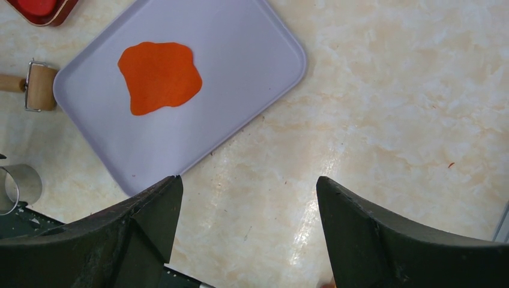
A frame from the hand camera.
To look directly at the smooth round orange-red clay disc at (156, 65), should a person sharing the camera's viewpoint turn right or left?
Answer: Left.
Suppose the picture is shown in a mirror. Does the pale lilac plastic board at (149, 146) then appear on the right?
Answer: Yes.
